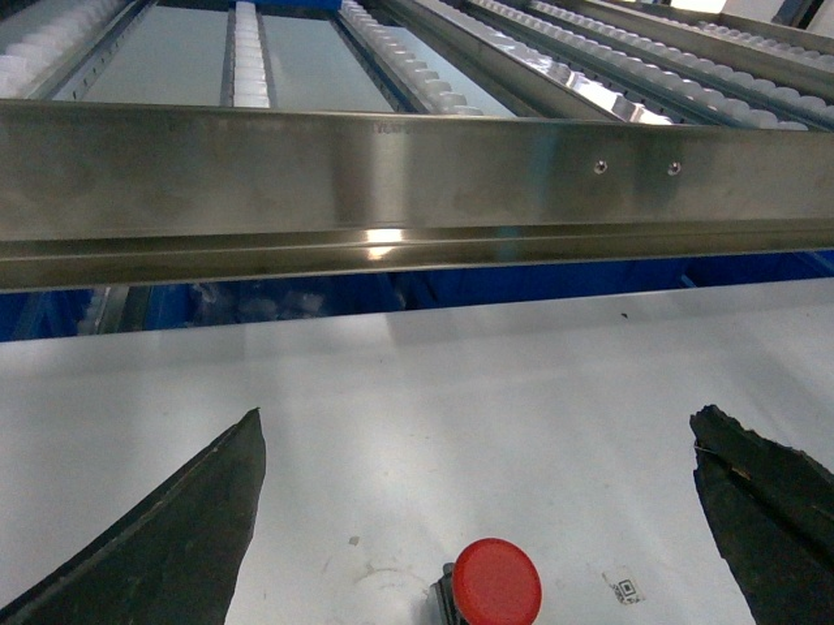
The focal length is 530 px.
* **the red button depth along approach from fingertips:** 5.5 cm.
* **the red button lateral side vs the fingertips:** Right.
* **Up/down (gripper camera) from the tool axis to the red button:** Down.
